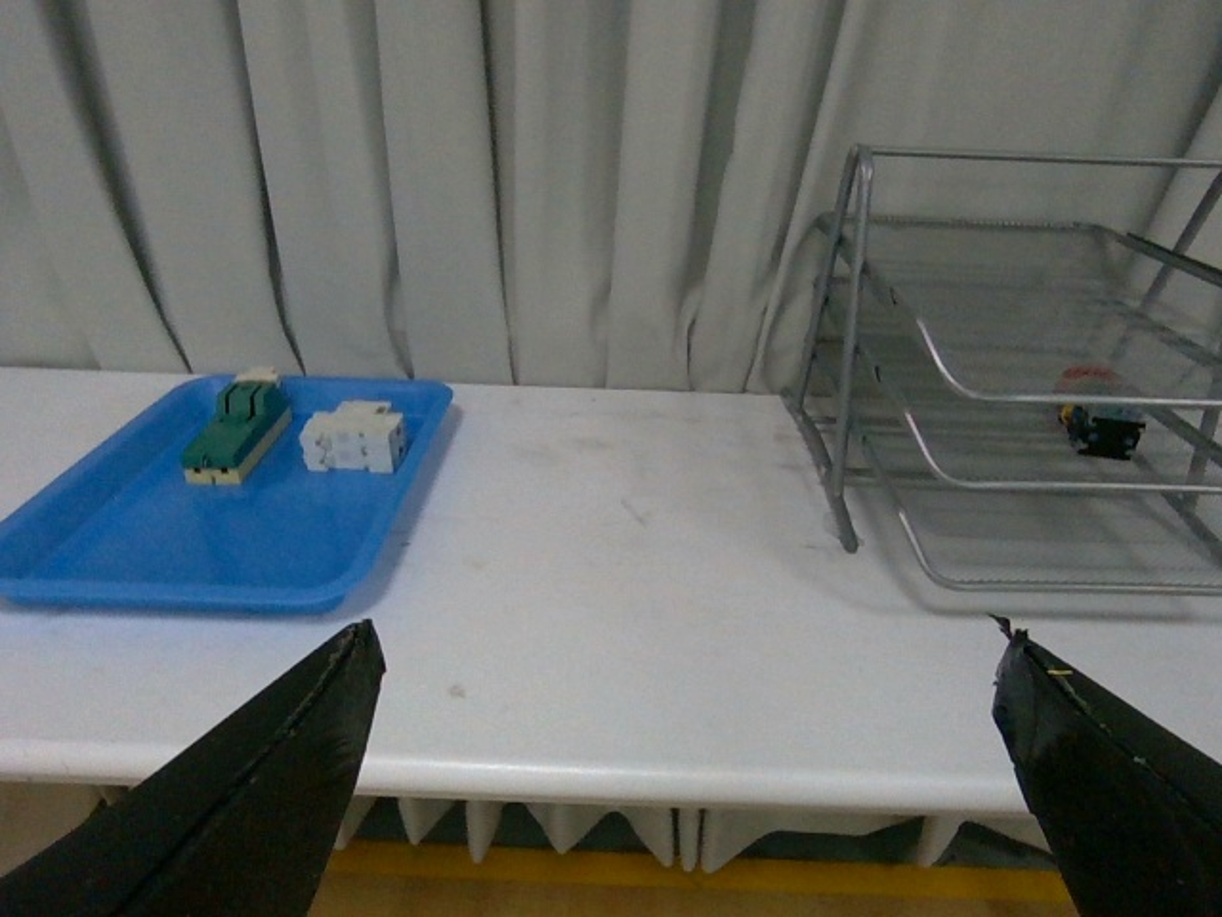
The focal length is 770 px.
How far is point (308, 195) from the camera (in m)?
0.682
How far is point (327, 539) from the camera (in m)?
0.560
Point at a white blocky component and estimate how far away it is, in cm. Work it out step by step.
Position in the image: (356, 438)
Endpoints: (302, 433), (405, 439)
Size in pixels = sqrt((405 - 302)**2 + (439 - 433)**2) = 103 px
True size ~ 8.3 cm
Depth = focal length * true size / size in pixels = 770 * 8.3 / 103 = 62.0 cm
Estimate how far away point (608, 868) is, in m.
0.966
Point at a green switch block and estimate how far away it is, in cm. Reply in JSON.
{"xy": [237, 428], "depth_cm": 63.8}
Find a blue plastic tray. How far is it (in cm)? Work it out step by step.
Position in the image: (134, 554)
Endpoints: (43, 489), (406, 498)
Size in pixels = sqrt((406 - 43)**2 + (498 - 489)**2) = 363 px
True size ~ 26.4 cm
Depth = focal length * true size / size in pixels = 770 * 26.4 / 363 = 56.0 cm
